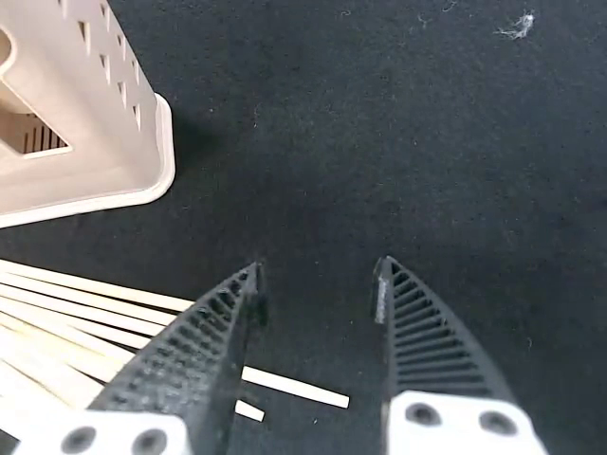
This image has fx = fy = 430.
The camera sees point (37,217) at a depth of 23 cm.
Measured from the camera, point (112,52) is 18 cm away.
Seen from the camera, point (339,231) lies at a depth of 22 cm.
The distance from the camera to point (130,148) is 20 cm.
From the camera's viewpoint, the closer of point (302,381) and point (25,52) is point (25,52).
The picture puts point (36,289) at a depth of 22 cm.
